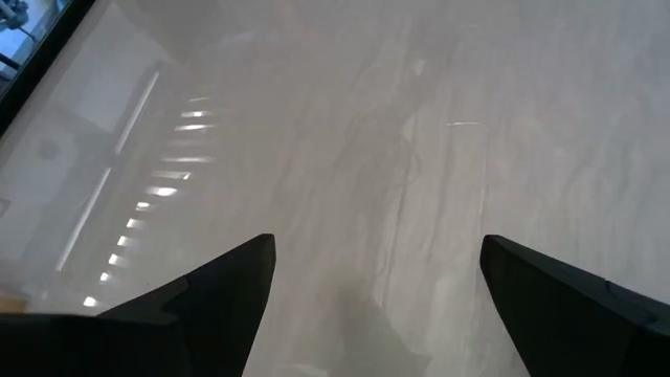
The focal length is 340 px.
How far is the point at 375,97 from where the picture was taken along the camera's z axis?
0.513 feet

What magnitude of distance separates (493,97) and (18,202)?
0.372 m

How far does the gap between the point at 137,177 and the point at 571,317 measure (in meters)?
0.235

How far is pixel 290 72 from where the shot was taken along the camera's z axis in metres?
0.192

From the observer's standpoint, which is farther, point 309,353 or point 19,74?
point 19,74

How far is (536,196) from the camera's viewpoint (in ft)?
0.358

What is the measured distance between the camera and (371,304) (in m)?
0.118

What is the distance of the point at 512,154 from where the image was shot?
11.8cm

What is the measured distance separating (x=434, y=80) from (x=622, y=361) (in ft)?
0.386

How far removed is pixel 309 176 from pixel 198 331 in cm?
9.7

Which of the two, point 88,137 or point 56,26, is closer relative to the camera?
point 88,137

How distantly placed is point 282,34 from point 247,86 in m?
0.041

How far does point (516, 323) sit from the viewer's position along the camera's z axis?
0.088m

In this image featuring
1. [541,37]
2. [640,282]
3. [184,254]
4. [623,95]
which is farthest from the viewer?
[184,254]

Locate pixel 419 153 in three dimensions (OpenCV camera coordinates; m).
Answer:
(0.032, -0.015, 0.134)

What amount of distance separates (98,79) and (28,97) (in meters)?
0.158

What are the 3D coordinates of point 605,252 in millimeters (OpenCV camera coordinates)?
(76, 17, 95)

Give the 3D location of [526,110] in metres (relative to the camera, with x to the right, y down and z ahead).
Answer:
(0.068, -0.030, 0.122)

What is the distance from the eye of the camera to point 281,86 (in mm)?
190

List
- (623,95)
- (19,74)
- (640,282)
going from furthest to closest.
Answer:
(19,74) → (623,95) → (640,282)

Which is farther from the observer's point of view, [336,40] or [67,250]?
[67,250]

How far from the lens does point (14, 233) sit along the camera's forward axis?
10.46 inches

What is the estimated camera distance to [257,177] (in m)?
0.169
